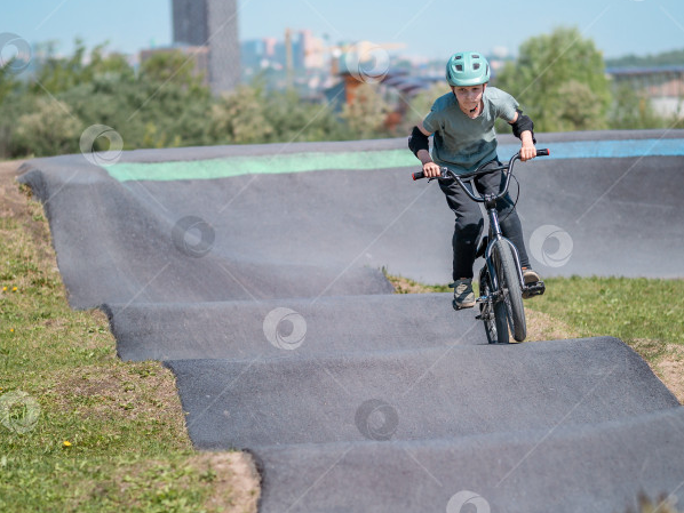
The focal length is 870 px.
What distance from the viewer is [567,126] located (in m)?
41.0

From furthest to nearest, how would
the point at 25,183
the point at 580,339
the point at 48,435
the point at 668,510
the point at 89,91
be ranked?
the point at 89,91, the point at 25,183, the point at 580,339, the point at 48,435, the point at 668,510

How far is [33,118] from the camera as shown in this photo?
32.1m

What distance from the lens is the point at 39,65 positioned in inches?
2314

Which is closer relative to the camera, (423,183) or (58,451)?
(58,451)

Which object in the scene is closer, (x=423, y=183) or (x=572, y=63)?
(x=423, y=183)

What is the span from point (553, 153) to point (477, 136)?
7.99 m

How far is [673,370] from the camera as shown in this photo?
7.41 meters

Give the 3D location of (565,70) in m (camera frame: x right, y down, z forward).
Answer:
(16.42, -13.69, 63.41)

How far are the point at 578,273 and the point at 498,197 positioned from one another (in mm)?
5811

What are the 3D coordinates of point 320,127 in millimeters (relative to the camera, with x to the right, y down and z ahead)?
(-1195, -7330, 49090)

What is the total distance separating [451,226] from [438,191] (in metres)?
0.64

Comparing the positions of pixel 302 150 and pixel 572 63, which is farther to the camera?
pixel 572 63

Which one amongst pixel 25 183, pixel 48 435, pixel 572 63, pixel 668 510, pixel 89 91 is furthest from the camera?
pixel 572 63

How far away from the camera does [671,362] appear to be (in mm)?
7542

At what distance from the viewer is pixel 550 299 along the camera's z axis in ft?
34.0

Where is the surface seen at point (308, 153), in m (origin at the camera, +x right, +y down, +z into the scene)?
(-0.55, -1.68, 14.11)

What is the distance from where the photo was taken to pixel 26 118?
31995mm

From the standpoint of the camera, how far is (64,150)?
106ft

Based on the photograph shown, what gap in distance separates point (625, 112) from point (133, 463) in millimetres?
52782

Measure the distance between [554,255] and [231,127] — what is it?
32450mm

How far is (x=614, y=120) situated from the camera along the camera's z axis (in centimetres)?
4950

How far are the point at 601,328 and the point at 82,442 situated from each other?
536cm
